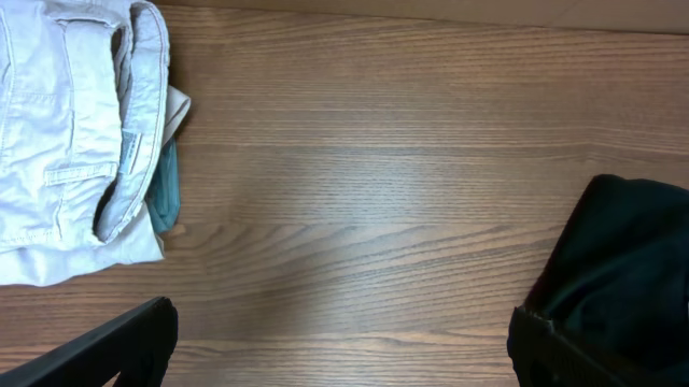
* **farthest of pixel (245, 354) and pixel (143, 104):** pixel (245, 354)
* **range pixel (143, 104) to pixel (177, 57):** 119 mm
* **closest between pixel (137, 73) and pixel (177, 57):** pixel (137, 73)
* **range to pixel (399, 183):** 411 mm
* **more remote of pixel (455, 272) and pixel (539, 337):** pixel (455, 272)
* **distance from pixel (455, 272) to pixel (245, 354):** 251 mm
